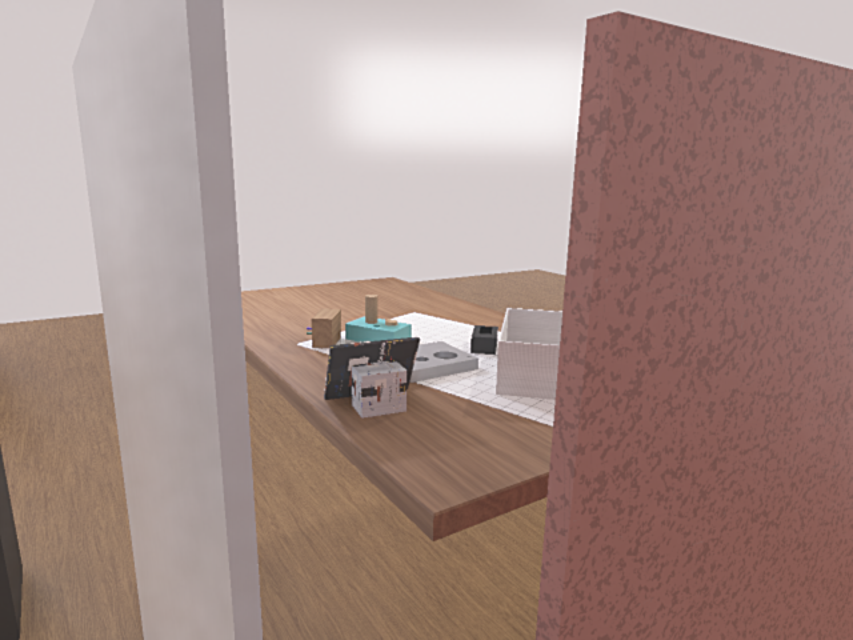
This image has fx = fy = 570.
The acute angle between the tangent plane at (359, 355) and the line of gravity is 26 degrees.
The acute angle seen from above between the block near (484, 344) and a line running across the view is 81 degrees.
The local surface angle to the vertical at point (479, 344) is 2 degrees.
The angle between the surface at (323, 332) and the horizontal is 90 degrees.
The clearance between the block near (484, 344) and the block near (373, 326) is 11.0 cm.
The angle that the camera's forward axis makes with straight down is 75 degrees.
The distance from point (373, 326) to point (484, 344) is 19.9 cm.
